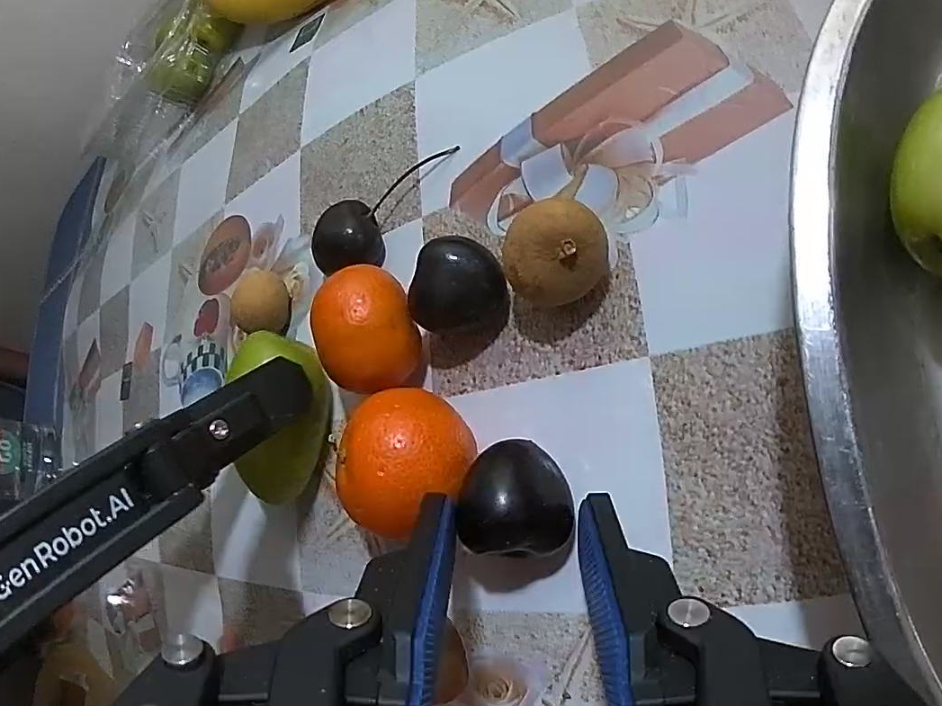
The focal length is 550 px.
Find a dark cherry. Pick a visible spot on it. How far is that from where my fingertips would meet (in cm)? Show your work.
Where the fingertips would meet: pixel (514, 520), depth ≈ 12.9 cm
Dark cherry: pixel (515, 497), depth ≈ 11.9 cm
Forward = object depth - fingertip depth = 11.9 - 12.9 = -1.0 cm
Right of the fingertips ≈ 0.0 cm
Down from the fingertips ≈ -0.8 cm
Straight-line distance = √(forward² + right² + down²) = √((-1.0)² + 0.0² + (-0.8)²) = 1.3 cm
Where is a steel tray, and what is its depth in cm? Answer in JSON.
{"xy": [820, 254], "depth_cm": 8.5}
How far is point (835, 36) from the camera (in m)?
0.085
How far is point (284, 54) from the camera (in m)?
0.255
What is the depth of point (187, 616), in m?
0.227
